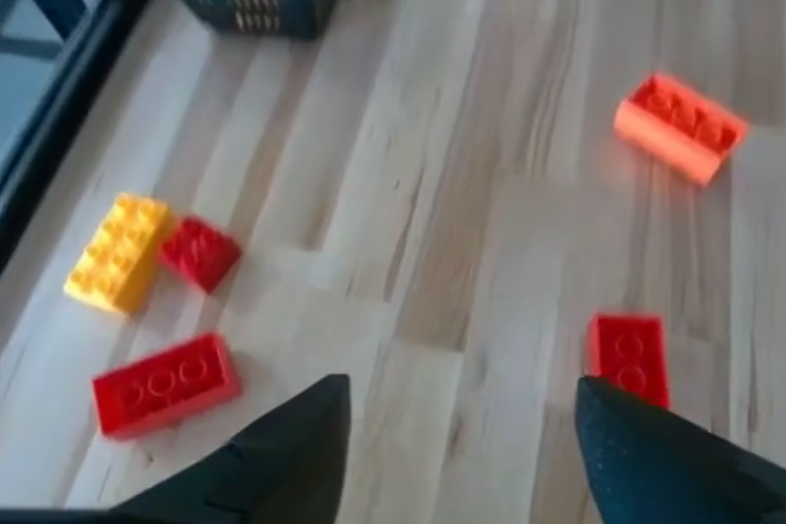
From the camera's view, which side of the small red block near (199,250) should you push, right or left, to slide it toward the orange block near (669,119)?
left

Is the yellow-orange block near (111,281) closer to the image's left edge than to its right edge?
yes

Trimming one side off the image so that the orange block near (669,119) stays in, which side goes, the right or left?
left

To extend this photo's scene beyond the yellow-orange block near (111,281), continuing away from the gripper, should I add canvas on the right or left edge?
left

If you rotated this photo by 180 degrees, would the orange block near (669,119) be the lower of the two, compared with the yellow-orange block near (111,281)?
yes

